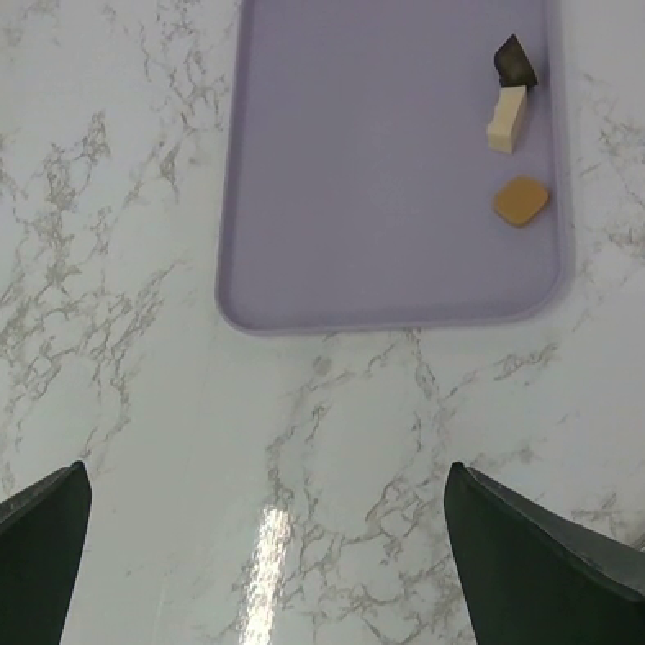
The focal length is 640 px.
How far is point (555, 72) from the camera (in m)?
0.404
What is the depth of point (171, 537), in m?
0.420
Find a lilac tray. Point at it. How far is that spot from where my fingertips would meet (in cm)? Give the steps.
Where the fingertips would meet: pixel (264, 484), depth ≈ 14.9 cm
Lilac tray: pixel (364, 172), depth ≈ 43.6 cm
Ahead = object depth - fingertip depth = 43.6 - 14.9 = 28.7 cm
Right of the fingertips ≈ 6.5 cm
Down from the fingertips ≈ -17.2 cm
Total distance = sqrt(ahead^2 + right^2 + down^2) = sqrt(28.7^2 + 6.5^2 + (-17.2)^2) = 34.1 cm
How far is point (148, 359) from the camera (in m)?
0.460
